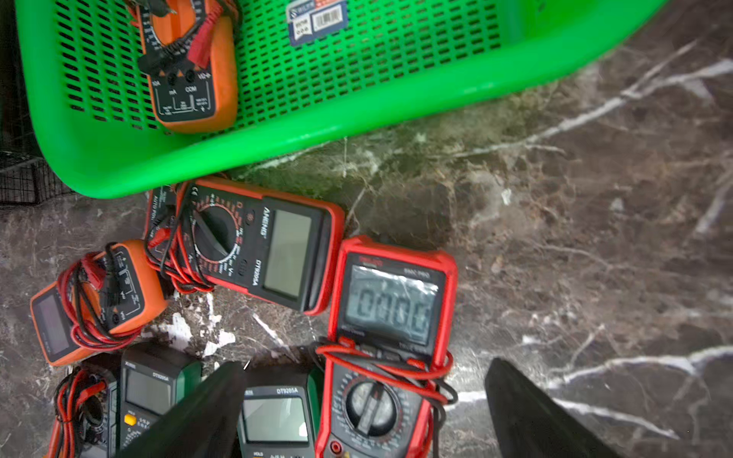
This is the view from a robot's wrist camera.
how far is the red multimeter at 395,285 off the gripper centerline, left or right?
right 2.0 cm

From the wrist camera view, is the orange multimeter at 85,321 on the gripper's left side? Answer yes or no.
yes

Would the orange multimeter at 85,321 remain out ahead of the end effector after it moves 7.9 cm forward? Answer yes or no.
yes

Depth of the red multimeter at 395,285 from the viewer?
16.7 cm

